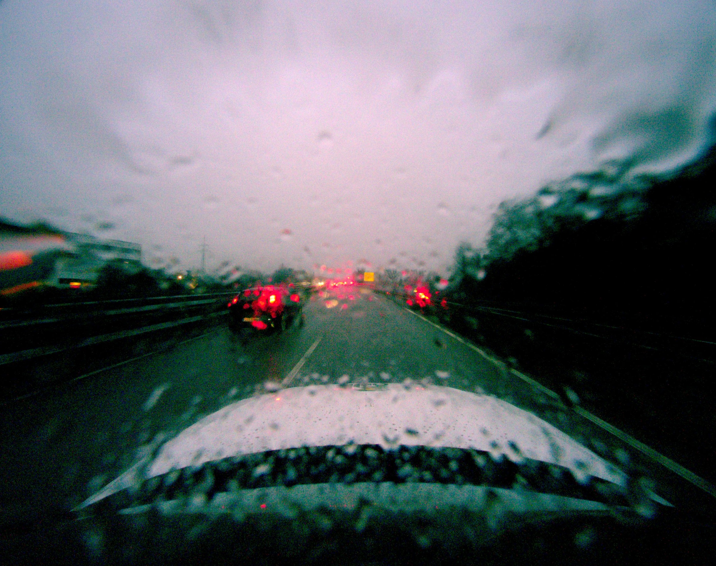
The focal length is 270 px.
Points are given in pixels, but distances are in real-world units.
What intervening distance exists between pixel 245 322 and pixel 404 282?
7039 centimetres

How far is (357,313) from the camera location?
227 feet

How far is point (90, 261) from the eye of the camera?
74.3m

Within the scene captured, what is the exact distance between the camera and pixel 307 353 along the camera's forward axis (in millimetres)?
6036

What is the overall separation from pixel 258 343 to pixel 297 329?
1.98 metres

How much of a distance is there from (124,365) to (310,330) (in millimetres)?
4565

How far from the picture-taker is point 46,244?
68.2m

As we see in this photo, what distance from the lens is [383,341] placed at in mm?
6970

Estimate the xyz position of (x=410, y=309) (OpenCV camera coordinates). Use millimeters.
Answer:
(2665, 1523, 14951)

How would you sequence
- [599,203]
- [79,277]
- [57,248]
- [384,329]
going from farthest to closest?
[79,277] > [57,248] > [599,203] > [384,329]

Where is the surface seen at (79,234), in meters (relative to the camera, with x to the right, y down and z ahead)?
(-75.93, -12.37, 71.78)

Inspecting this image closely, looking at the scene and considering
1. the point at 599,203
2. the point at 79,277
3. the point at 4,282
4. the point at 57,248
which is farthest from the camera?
the point at 79,277

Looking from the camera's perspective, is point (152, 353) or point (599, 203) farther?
point (599, 203)

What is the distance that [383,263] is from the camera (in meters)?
69.3

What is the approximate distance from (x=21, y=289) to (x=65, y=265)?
72133 mm

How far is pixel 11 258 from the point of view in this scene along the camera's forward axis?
2480 inches

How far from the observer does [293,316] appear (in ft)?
32.8

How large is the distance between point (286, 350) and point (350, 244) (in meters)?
63.6

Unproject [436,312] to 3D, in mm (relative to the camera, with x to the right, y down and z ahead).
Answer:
(3536, 1494, 12917)

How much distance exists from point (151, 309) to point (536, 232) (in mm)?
45398

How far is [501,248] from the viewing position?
37.7 metres

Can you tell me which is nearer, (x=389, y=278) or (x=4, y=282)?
(x=4, y=282)
